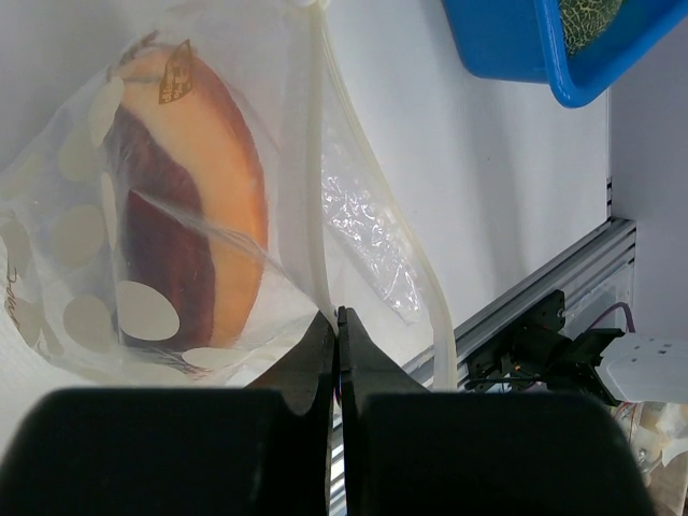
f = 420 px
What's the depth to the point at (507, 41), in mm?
352
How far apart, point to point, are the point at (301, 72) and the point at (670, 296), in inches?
29.2
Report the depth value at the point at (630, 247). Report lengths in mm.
713
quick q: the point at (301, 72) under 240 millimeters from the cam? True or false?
False
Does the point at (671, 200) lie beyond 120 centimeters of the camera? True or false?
False
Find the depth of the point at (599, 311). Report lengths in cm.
71.4
